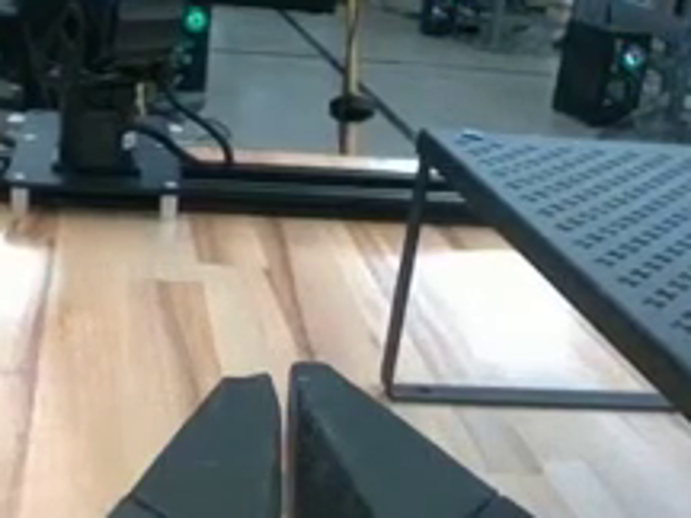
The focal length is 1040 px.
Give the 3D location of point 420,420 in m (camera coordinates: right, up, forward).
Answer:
(0.034, -0.077, 0.509)

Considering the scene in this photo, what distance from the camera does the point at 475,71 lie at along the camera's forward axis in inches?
159.78

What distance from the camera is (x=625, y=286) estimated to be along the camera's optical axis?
32.0cm

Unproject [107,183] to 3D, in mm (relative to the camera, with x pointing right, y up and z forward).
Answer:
(-169, 53, 718)

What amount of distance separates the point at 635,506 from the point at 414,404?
0.111 m

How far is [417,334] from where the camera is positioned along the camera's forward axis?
0.596 meters

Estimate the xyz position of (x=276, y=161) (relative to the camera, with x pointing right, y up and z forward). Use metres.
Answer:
(-0.056, 0.077, 0.814)

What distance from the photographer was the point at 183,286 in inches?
24.24

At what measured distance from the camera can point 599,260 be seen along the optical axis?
1.111 feet

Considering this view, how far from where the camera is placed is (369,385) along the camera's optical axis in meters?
0.530

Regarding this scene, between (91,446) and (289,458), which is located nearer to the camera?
(289,458)

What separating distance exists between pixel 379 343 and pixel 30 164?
30.8cm

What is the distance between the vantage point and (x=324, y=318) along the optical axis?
0.598 m

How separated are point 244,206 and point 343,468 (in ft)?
2.211

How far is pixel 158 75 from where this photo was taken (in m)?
0.721

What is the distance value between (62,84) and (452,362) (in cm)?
35.4

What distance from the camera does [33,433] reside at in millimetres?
443

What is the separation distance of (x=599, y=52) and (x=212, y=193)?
126.21 inches

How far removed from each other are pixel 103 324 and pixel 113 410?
0.094 metres
